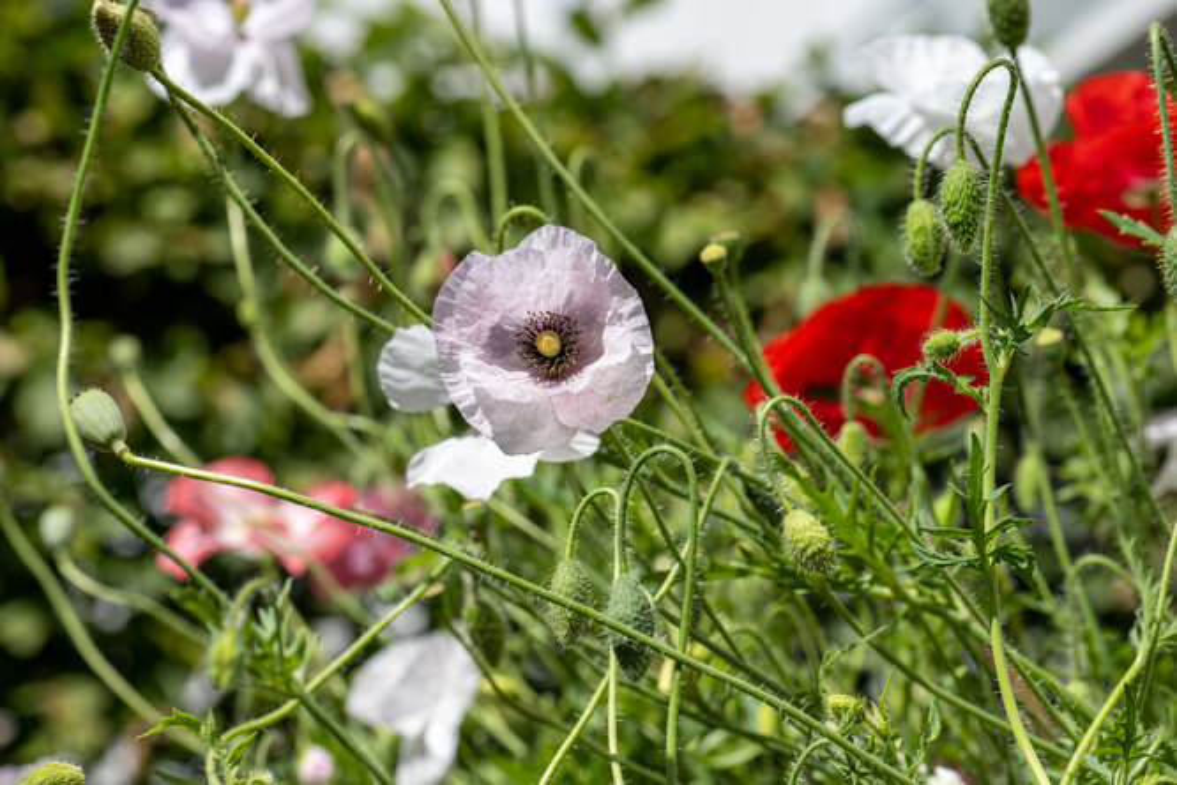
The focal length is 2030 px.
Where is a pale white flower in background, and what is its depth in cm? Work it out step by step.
Pixel: (942, 91)
Edges: (847, 106), (1061, 106)
Size in pixels = 1061 - 847 = 214 px
Actual size ≈ 6.9 cm
Depth = focal length * actual size / size in pixels = 2030 * 6.9 / 214 = 65.5 cm
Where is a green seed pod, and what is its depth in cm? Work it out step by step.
Pixel: (635, 617)
Edges: (628, 575), (635, 679)
Size in pixels = sqrt((635 - 628)^2 + (679 - 575)^2) = 104 px
Actual size ≈ 2.6 cm
Depth = focal length * actual size / size in pixels = 2030 * 2.6 / 104 = 50.8 cm
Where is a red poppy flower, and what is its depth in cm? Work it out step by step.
Pixel: (875, 336)
Edges: (748, 386), (978, 347)
Size in pixels = sqrt((978 - 748)^2 + (386 - 347)^2) = 233 px
Actual size ≈ 7.9 cm
Depth = focal length * actual size / size in pixels = 2030 * 7.9 / 233 = 68.8 cm
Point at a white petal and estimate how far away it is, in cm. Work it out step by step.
Pixel: (469, 465)
Edges: (409, 467), (534, 465)
Size in pixels = sqrt((534 - 409)^2 + (467 - 465)^2) = 125 px
Actual size ≈ 3.5 cm
Depth = focal length * actual size / size in pixels = 2030 * 3.5 / 125 = 56.8 cm
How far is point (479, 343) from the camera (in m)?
0.529
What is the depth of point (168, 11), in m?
0.727
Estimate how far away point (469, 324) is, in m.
0.527
